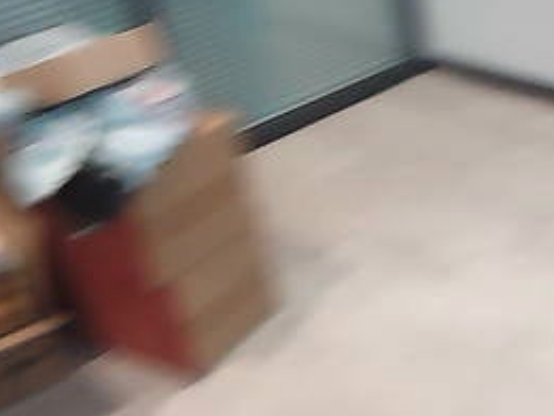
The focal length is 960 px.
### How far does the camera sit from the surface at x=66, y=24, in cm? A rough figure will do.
243 cm.

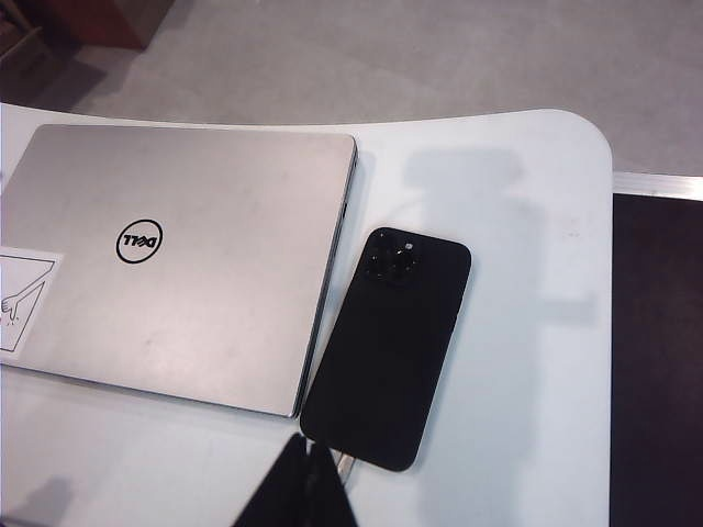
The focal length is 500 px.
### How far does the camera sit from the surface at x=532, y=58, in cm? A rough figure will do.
130 cm.

